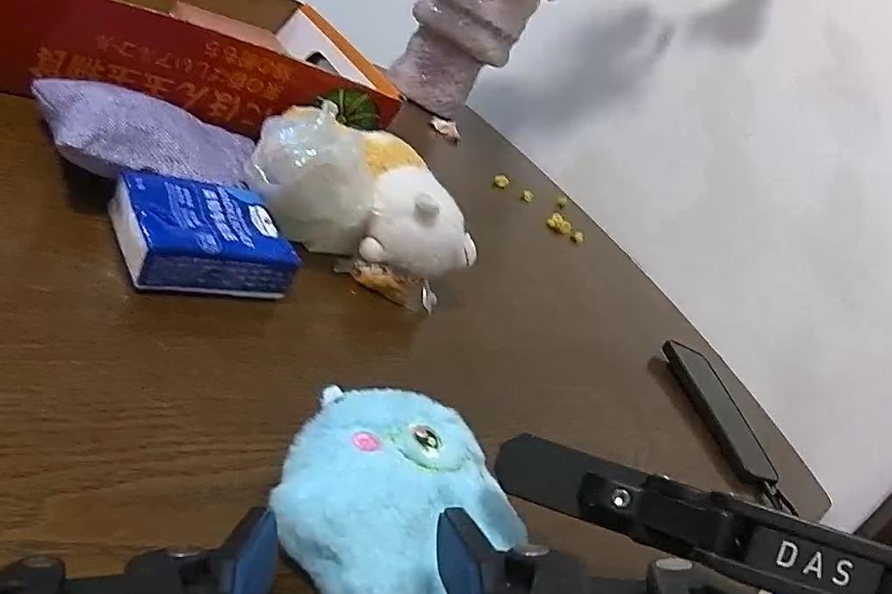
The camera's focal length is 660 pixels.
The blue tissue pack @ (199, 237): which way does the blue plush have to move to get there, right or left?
left
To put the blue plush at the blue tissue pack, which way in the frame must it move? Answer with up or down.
up
